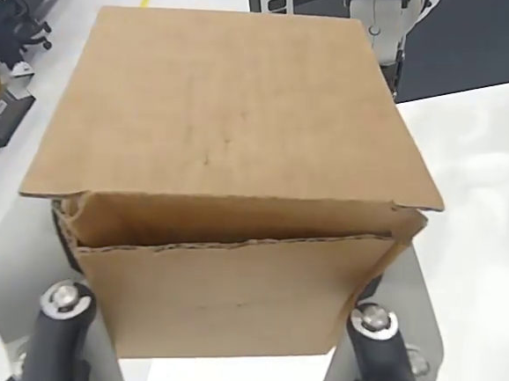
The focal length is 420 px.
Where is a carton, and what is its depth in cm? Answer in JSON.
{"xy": [228, 122], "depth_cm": 9.4}
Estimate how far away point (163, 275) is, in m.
0.10
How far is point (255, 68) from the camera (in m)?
0.11
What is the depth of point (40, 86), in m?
3.18
